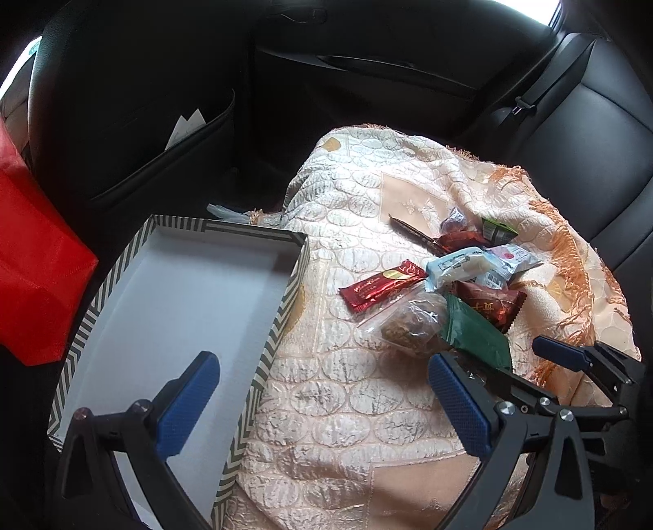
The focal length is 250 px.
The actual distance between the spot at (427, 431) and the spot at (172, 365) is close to 22.8 centimetres.
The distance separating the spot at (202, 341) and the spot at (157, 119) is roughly 30.5 centimetres.
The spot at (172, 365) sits 19.4 centimetres from the camera.
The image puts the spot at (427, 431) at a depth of 15.5 centimetres.
